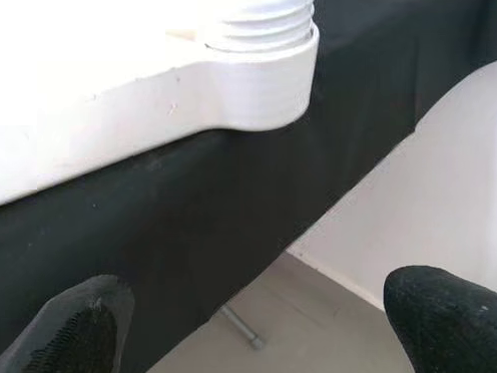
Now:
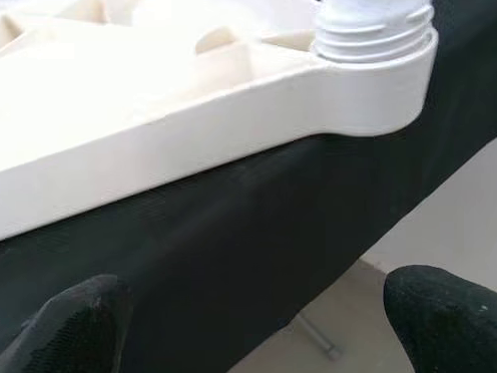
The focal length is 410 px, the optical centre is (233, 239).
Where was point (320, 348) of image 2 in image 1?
[244, 339]
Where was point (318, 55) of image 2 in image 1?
[204, 45]
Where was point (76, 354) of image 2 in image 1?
on the gripper
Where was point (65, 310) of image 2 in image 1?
on the gripper
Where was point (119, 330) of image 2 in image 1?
on the gripper
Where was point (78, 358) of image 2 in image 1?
on the gripper
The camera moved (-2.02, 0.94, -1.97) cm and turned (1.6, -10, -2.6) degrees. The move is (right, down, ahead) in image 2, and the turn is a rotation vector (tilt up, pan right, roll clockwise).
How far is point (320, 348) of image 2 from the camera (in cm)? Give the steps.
Same point in image 1: (244, 339)
Lens distortion: small
Corrected for the turn = (244, 339) rotated by (-1.6, 10, 2.6) degrees = (312, 355)
Parallax in x = 312 - 320 = -8 px, too small to triangulate
Estimated depth ≈ 87.8 cm
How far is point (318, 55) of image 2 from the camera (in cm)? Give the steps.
Same point in image 1: (204, 45)
Lens distortion: small
Corrected for the turn = (204, 45) rotated by (-1.6, 10, 2.6) degrees = (284, 58)
Parallax in x = 284 - 318 = -34 px
Pixels from centre = 284 - 233 = 51 px
Depth = (focal length × move right - pixels from centre × move ahead) / parallax = (410 × (-2.02) - 51 × (-1.97)) / (-34) = (-828.2 - (-100.47)) / (-34) = -727.73 / (-34) = 21.4 cm
